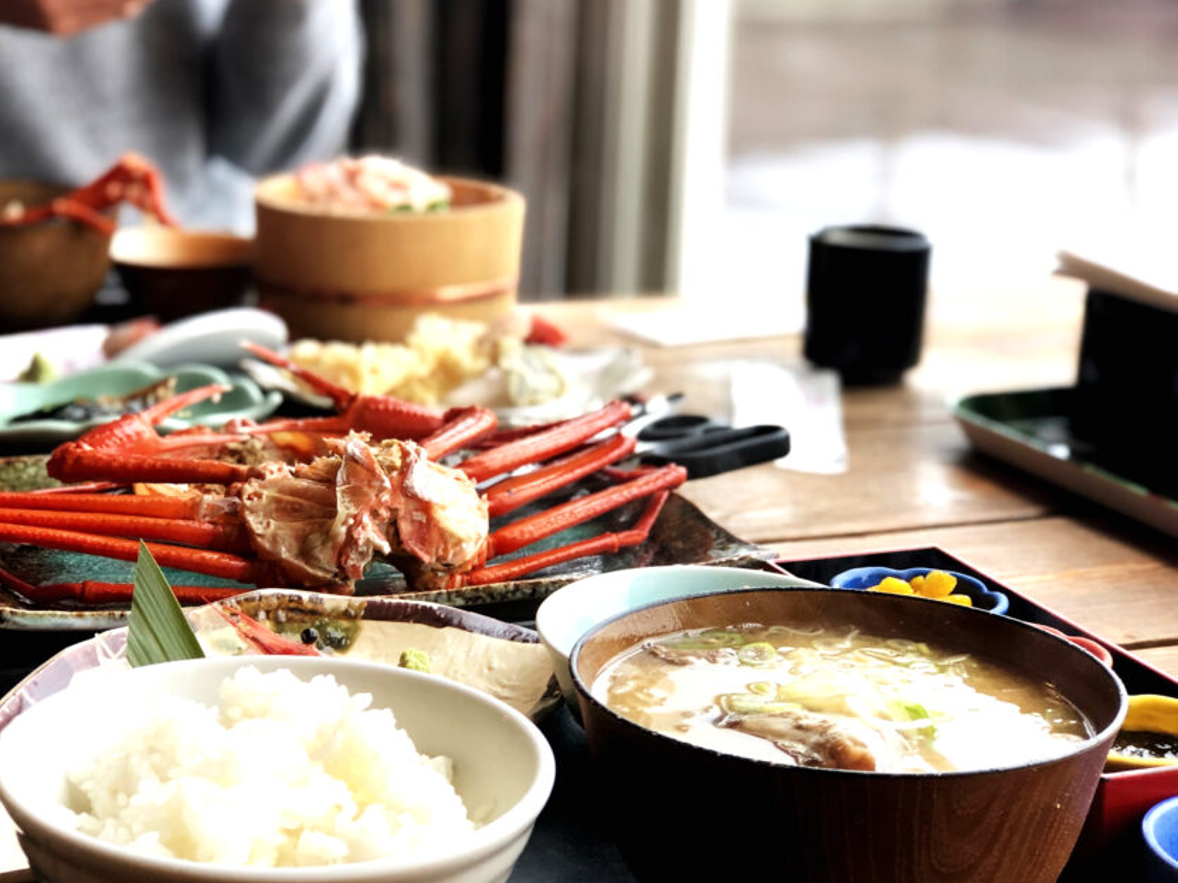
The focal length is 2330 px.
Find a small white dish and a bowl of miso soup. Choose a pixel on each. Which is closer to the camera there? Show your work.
Small white dish: pixel (628, 597), depth ≈ 79.1 cm
Bowl of miso soup: pixel (841, 775), depth ≈ 60.0 cm
Depths: 60.0 < 79.1
Answer: bowl of miso soup
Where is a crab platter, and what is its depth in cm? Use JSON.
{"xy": [315, 508], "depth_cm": 82.1}
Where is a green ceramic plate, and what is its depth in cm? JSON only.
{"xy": [383, 577], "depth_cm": 87.3}
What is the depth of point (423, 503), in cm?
81.8
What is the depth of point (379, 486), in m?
0.813
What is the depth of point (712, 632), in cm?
70.9
